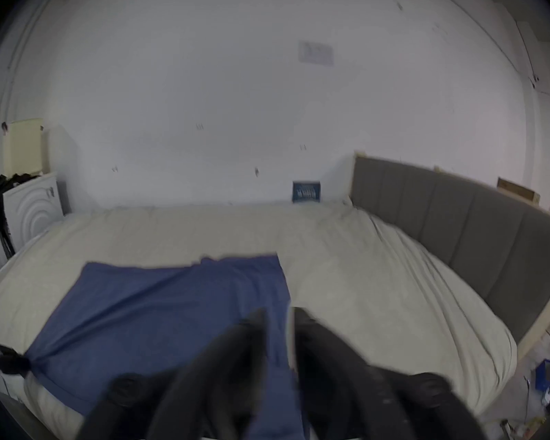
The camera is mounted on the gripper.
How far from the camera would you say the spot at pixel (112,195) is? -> 1054 millimeters
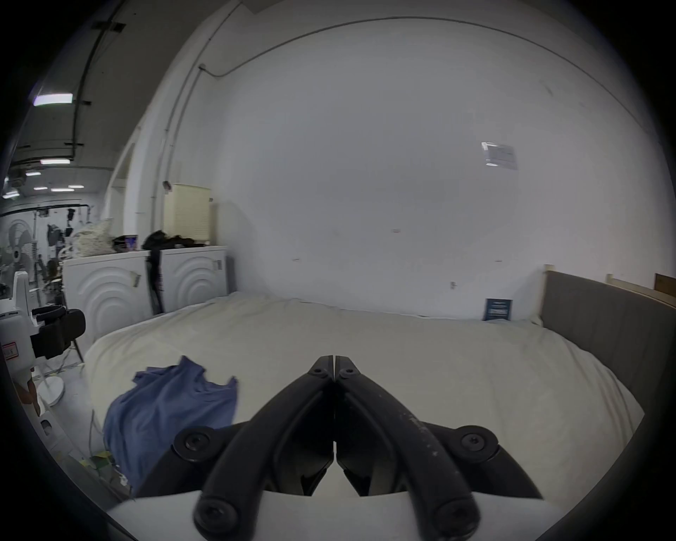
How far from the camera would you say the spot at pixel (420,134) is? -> 945 millimeters
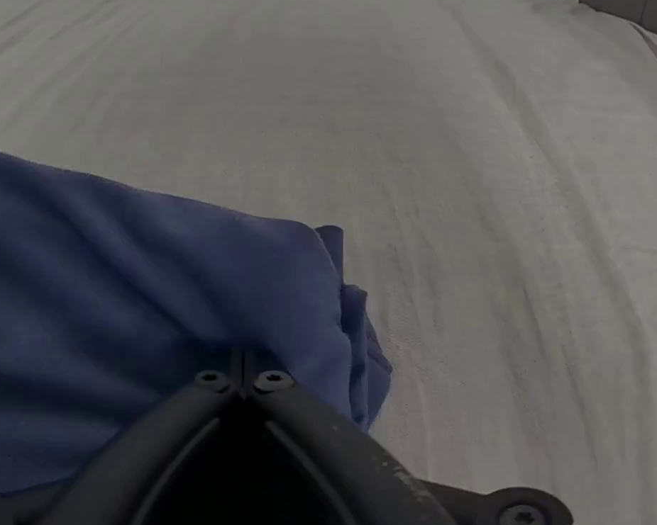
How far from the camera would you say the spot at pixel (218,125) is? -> 207 millimeters
